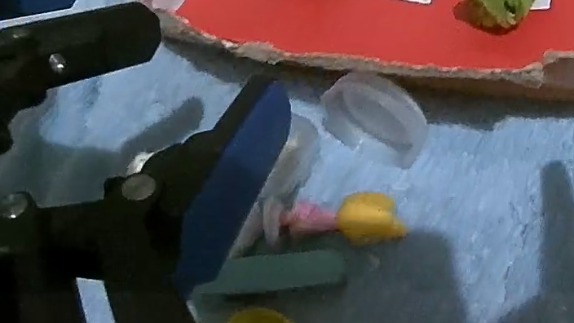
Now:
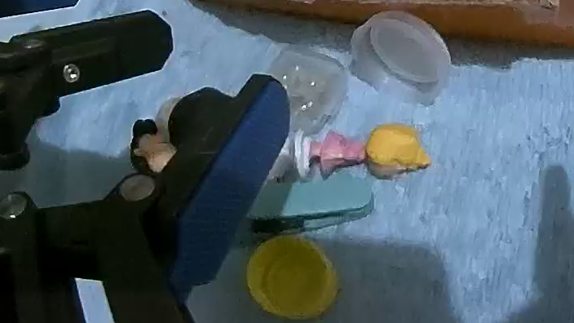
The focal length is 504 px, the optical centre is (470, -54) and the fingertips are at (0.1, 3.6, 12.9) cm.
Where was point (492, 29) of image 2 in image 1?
[472, 87]
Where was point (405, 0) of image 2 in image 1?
[372, 68]
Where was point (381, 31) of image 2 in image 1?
[351, 94]
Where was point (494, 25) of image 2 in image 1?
[474, 85]
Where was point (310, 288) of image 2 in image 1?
out of view
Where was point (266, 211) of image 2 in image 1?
[235, 285]
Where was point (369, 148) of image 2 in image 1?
[340, 219]
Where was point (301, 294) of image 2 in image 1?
out of view
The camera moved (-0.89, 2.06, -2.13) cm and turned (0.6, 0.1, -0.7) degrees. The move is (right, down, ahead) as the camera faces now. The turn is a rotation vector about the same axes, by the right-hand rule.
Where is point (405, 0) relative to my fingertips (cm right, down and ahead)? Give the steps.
In image 1: (372, 68)
Lens distortion: small
With the camera's turn undone = (372, 68) rotated by (-0.6, -0.1, 0.7) degrees = (369, 72)
Shift in y = 72 - 0 = 72 px
Pixels from centre = 72 - (-54) = 126 px
Depth = (focal length * move down - pixels from centre * move ahead) / shift = (504 * 2.06 - 126 * (-2.13)) / 72 = (1038.24 - (-268.38)) / 72 = 1306.62 / 72 = 18.1 cm
Right of the camera = (x - centre x) * depth / focal length = (405 - 470) * 18.1 / 504 = -2.3 cm
Down from the camera = (y - centre y) * depth / focal length = (0 - (-54)) * 18.1 / 504 = 1.9 cm
From the fingertips = (right, down, depth) - fingertips = (-2.3, 1.9, 18.1) - (0.1, 3.6, 12.9) = (-2.4, -1.7, 5.2) cm
Between the fingers? no
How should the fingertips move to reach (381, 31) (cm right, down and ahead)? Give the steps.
In image 1: (351, 94)
Lens distortion: too large to triangulate
Estimated depth ~ 19.2 cm
Right of the camera = (x - centre x) * depth / focal length = (381 - 470) * 19.2 / 504 = -3.4 cm
Down from the camera = (y - centre y) * depth / focal length = (31 - (-54)) * 19.2 / 504 = 3.2 cm
From the fingertips = (right, down, depth) - fingertips = (-3.4, 3.2, 19.2) - (0.1, 3.6, 12.9) = (-3.5, -0.4, 6.3) cm
Between the fingers? no
